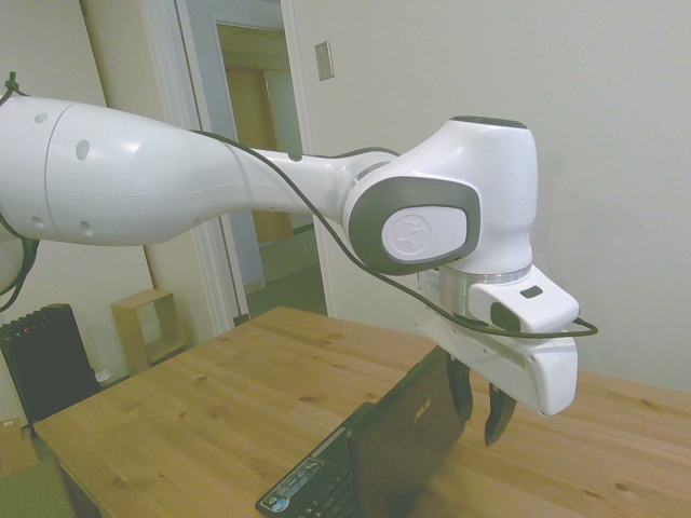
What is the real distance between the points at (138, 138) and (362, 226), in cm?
17.6
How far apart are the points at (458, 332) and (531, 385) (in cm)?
9.5
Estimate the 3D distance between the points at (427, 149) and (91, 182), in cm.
25.1
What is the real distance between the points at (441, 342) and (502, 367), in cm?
9.2
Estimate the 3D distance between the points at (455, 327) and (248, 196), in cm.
25.4
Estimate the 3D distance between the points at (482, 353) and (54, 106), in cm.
41.7
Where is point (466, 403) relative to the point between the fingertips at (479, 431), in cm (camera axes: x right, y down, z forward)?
-1.2, -2.9, 1.2
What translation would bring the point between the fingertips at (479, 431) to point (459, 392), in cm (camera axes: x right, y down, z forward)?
-2.4, -4.5, -0.1
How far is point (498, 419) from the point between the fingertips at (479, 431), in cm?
6.3
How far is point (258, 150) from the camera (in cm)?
42.2
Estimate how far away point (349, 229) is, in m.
0.349
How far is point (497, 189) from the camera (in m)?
0.346
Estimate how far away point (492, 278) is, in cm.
37.5
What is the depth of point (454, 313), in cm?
42.9
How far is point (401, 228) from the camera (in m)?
0.335
